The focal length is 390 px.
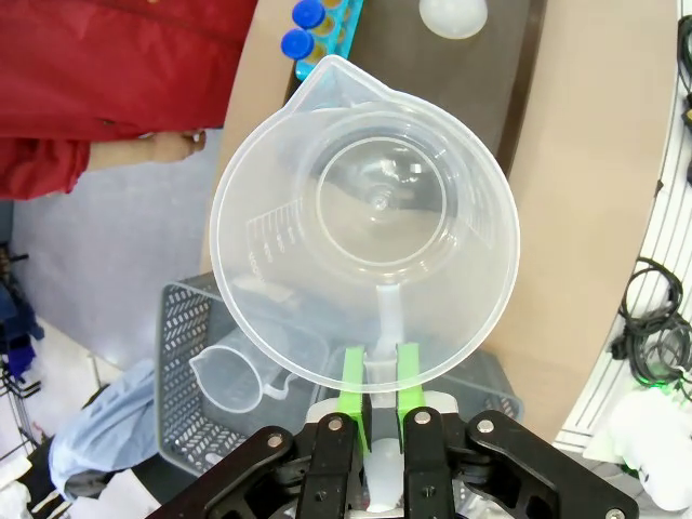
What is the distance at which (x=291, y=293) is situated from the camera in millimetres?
151

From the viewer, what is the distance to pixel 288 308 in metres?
0.145

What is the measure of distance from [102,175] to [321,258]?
1.970m

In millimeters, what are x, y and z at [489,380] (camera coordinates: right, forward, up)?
(157, 412, -128)

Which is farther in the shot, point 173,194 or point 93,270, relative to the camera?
point 93,270

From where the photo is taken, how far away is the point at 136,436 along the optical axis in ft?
4.026

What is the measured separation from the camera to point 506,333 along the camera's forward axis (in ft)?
1.628

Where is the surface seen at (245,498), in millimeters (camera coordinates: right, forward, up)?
(-27, 87, -60)

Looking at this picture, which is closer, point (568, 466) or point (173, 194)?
point (568, 466)

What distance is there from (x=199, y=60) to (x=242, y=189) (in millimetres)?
548

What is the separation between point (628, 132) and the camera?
0.400 metres

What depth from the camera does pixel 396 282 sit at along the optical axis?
195 millimetres

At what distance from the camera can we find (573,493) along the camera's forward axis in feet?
0.226

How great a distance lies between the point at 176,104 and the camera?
567mm

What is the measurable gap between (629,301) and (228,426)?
73.4cm

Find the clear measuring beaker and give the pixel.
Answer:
[366,222]

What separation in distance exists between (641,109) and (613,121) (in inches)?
2.07

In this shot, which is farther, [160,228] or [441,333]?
[160,228]
